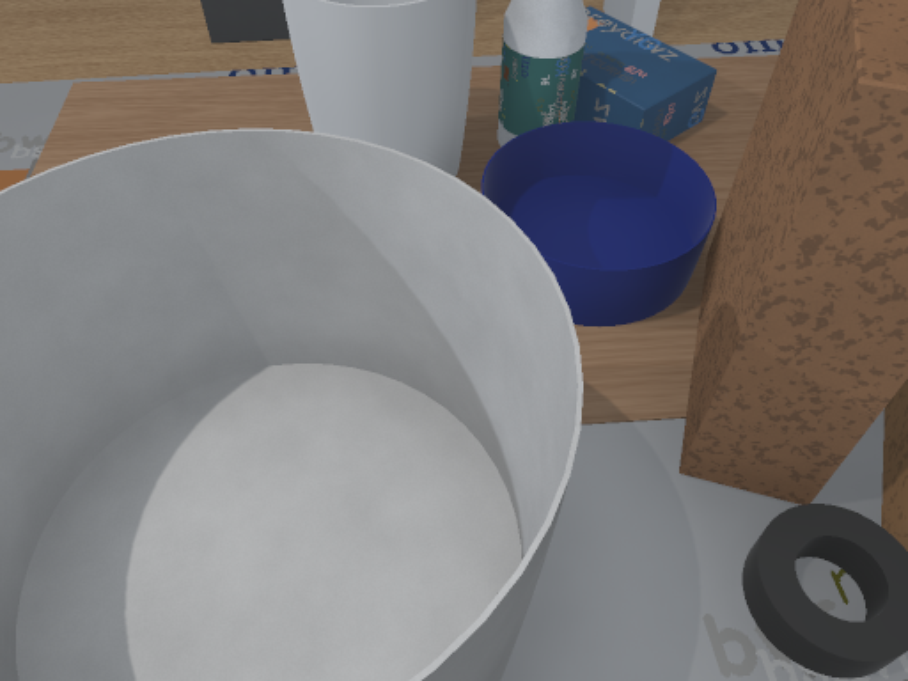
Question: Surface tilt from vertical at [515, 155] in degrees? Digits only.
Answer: 2

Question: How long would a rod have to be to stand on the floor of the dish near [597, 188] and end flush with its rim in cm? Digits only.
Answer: 3.5

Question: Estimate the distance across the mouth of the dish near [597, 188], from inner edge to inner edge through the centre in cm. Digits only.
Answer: 11.5

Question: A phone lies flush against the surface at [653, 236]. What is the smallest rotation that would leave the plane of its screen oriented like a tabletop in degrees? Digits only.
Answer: 0

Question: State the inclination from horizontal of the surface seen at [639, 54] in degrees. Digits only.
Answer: 0

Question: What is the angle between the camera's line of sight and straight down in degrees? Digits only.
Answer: 40

